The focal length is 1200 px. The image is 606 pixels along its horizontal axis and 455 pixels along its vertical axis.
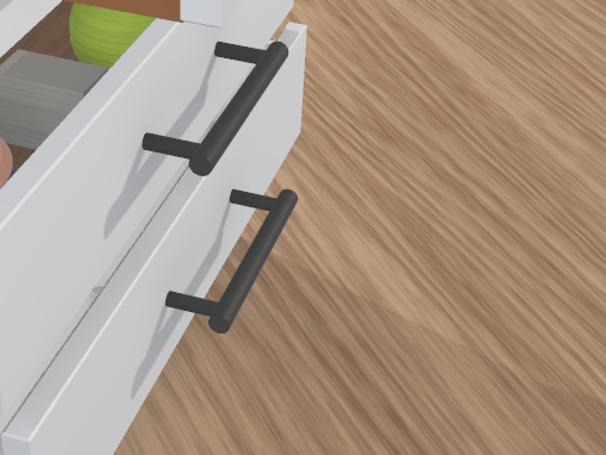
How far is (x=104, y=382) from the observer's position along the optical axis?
20.69 inches

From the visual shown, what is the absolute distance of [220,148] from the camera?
1.750 ft

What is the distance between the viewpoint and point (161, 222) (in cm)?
57.5

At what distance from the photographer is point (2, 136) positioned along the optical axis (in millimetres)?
601

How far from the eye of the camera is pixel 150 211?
0.714m

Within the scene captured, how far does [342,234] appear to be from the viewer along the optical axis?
0.872 meters

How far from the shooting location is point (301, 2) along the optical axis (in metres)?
1.177

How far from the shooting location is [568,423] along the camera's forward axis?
0.728 metres
